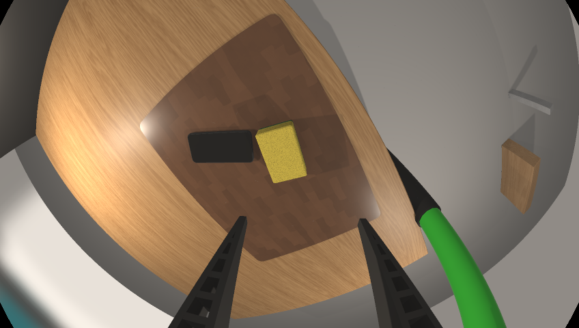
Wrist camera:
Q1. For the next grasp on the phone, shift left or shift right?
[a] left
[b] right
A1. [a]

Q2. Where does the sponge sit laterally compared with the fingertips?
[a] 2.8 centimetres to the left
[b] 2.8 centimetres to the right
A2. [a]

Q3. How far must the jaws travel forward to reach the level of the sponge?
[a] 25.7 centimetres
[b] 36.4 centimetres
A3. [a]

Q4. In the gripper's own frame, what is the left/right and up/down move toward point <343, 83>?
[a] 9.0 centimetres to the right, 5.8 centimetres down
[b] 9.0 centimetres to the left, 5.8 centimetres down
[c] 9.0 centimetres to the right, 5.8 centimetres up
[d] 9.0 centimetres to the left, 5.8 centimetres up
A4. [c]

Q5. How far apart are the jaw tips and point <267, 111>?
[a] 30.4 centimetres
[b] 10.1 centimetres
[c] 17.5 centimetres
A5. [a]

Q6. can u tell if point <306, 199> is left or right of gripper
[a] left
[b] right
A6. [b]

